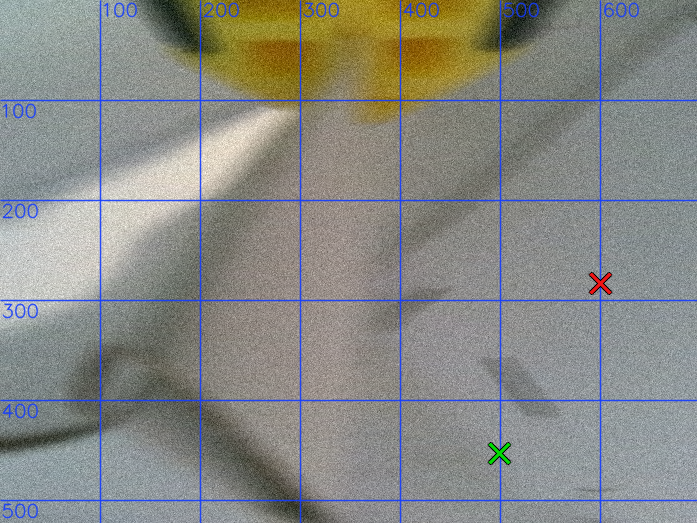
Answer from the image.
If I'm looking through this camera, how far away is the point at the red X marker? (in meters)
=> approximately 0.188 m
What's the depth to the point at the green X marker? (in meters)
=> approximately 0.234 m
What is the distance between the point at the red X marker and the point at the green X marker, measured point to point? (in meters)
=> approximately 0.110 m
